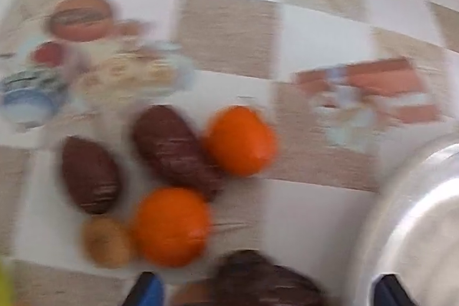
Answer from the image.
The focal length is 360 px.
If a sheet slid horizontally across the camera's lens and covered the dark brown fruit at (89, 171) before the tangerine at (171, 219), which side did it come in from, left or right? left
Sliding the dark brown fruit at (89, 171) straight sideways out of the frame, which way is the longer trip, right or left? right
